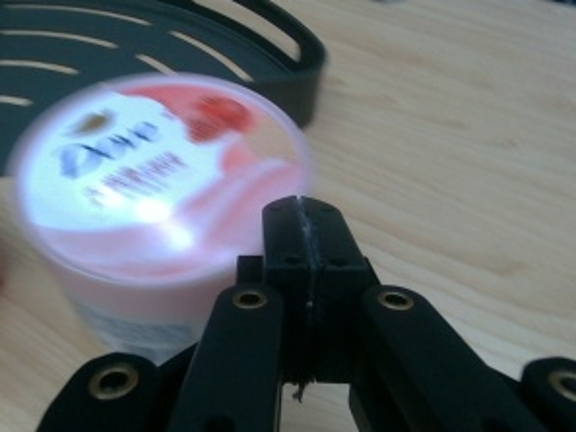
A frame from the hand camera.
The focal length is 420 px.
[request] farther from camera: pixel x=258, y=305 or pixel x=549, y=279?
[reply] pixel x=549, y=279
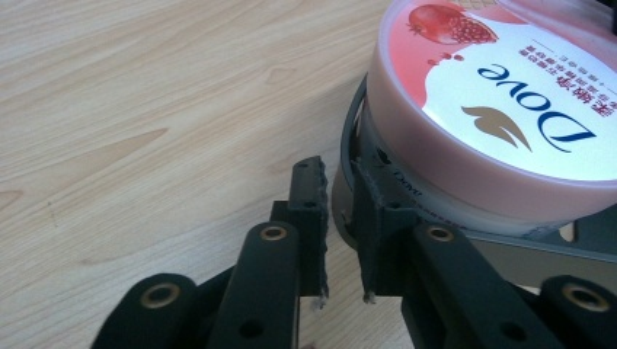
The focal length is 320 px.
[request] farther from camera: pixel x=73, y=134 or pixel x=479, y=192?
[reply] pixel x=73, y=134
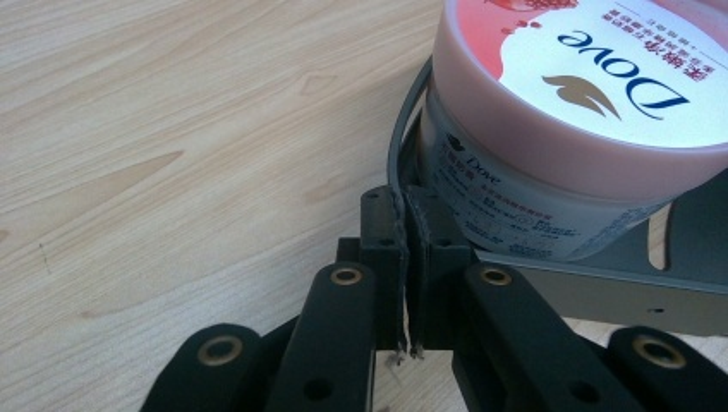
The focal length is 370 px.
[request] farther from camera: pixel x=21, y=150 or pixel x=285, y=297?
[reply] pixel x=21, y=150
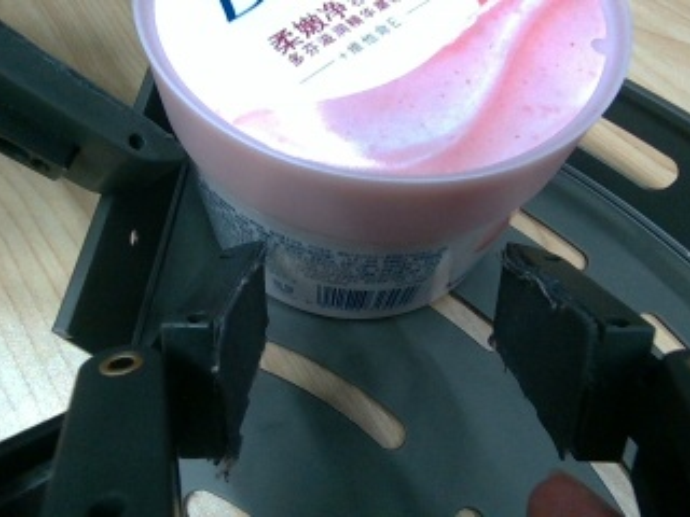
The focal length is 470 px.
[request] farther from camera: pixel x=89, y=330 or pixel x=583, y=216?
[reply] pixel x=583, y=216
